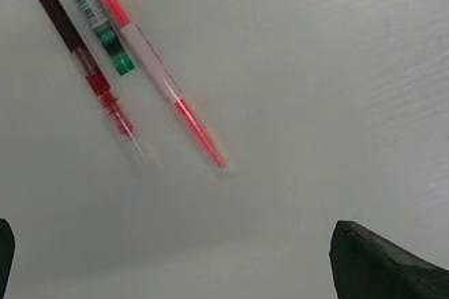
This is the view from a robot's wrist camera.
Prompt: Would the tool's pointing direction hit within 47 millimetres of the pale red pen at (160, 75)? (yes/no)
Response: No.

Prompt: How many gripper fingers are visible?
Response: Two gripper fingers.

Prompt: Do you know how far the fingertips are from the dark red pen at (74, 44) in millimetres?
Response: 170

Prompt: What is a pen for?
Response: A pen is normally used for writing or drawing.

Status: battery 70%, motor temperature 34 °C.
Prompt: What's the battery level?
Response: The battery is at 70%.

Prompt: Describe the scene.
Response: A few pens or markers lie near the top left of a plain, pale surface. Two dark gripper fingers show at the lower edges, and the rest of the surface looks empty.

